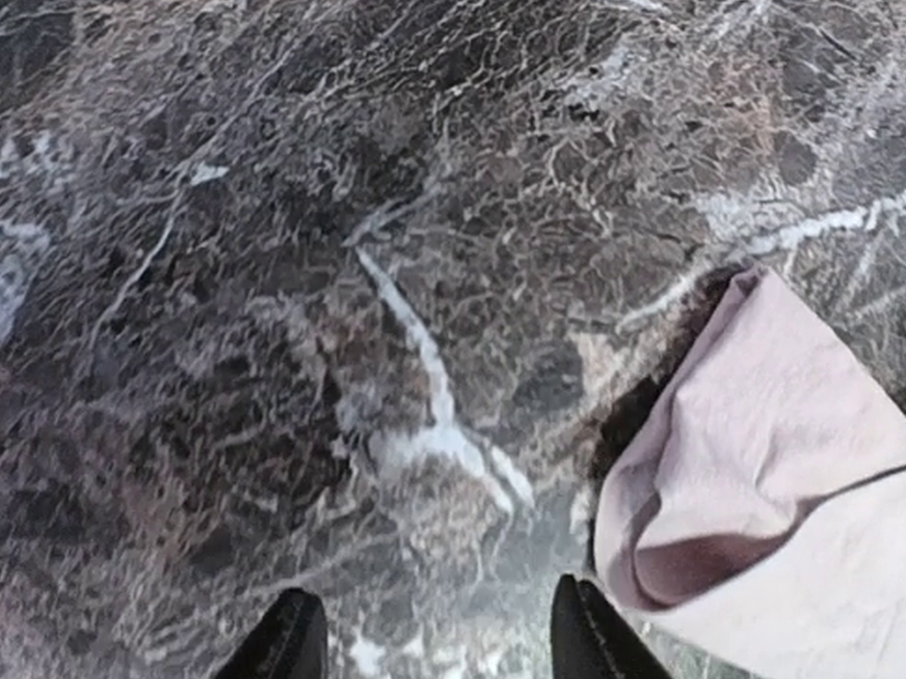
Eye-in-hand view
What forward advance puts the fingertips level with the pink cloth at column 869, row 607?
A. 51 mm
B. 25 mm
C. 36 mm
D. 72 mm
C
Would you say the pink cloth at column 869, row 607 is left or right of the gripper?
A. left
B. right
B
